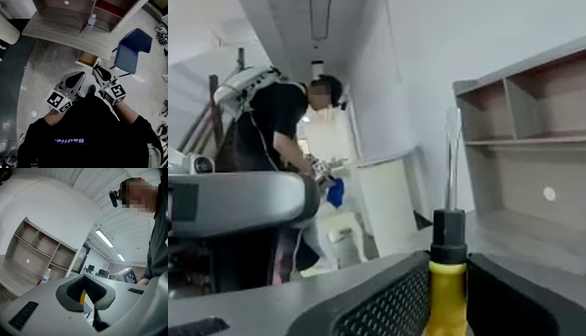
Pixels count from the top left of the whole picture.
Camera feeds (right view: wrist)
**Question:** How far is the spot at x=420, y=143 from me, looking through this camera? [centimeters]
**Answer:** Roughly 170.4 cm from the viewpoint.

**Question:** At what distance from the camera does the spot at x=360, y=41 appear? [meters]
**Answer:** Its depth is about 2.873 m.

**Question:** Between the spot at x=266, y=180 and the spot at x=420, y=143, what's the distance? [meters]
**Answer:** Approximately 1.637 m.

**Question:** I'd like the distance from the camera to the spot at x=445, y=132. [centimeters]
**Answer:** The spot at x=445, y=132 sits about 130.7 cm away.

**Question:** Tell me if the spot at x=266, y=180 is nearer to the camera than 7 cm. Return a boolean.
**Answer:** false

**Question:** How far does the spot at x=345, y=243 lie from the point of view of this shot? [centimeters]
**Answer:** It's roughly 205.9 cm from the lens.

